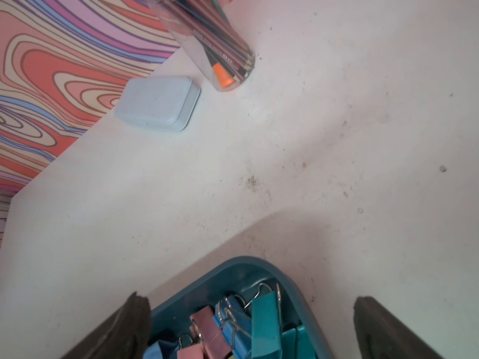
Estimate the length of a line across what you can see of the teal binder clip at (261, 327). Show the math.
Actual span ≈ 2.5 cm
Edge pixels: (251, 328), (280, 327)
Apparent span = √((280 − 251)² + (328 − 327)²) = 29 px
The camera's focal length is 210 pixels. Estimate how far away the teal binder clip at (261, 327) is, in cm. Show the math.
Distance from the camera = focal length × actual span / apparent span = 210 × 2.5 / 29 = 18.1 cm
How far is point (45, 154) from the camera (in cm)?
58.9
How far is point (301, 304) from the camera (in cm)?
16.4
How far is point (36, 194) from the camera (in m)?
0.561
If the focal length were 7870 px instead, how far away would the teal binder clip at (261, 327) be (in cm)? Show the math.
Distance from the camera = focal length × actual span / apparent span = 7870 × 2.5 / 29 = 678.4 cm
